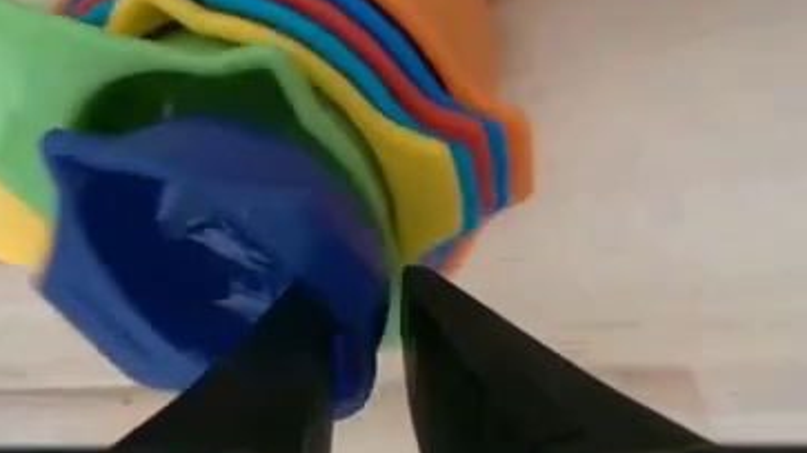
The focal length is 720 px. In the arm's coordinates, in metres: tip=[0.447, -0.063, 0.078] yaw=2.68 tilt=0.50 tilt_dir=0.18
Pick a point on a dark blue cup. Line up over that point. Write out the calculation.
Dark blue cup: pixel (196, 256)
Where the gripper would land: (399, 242)
Error right in the image ≈ -0.027 m
Error up in the image ≈ 0.001 m
Image right, in the arm's axes = (cos(yaw), sin(yaw)) = (cos(2.68), sin(2.68)) = (-0.895, 0.445)
Image up, in the arm's axes = (-sin(yaw), cos(yaw)) = (-0.445, -0.895)
Move = error right × image right + error up × image up = -0.027 × (-0.895, 0.445) + 0.001 × (-0.445, -0.895) = (0.024, -0.013) m
Target = tip + move = (0.447, -0.063) + (0.024, -0.013) = (0.471, -0.076) m
Length of the move = √(0.024² + (-0.013)²) = 0.027 m
Already lined up (within 0.02 m)? 0.027 ≥ 0.02, so no
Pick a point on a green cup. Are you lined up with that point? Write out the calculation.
Green cup: pixel (3, 67)
Where the gripper would land: (399, 242)
Error right in the image ≈ -0.065 m
Error up in the image ≈ 0.023 m
Image right, in the arm's axes = (cos(yaw), sin(yaw)) = (cos(2.68), sin(2.68)) = (-0.895, 0.445)
Image up, in the arm's axes = (-sin(yaw), cos(yaw)) = (-0.445, -0.895)
Move = error right × image right + error up × image up = -0.065 × (-0.895, 0.445) + 0.023 × (-0.445, -0.895) = (0.048, -0.050) m
Target = tip + move = (0.447, -0.063) + (0.048, -0.050) = (0.495, -0.113) m
Length of the move = √(0.048² + (-0.050)²) = 0.069 m
Lined up (within 0.02 m)? 0.069 ≥ 0.02, so no
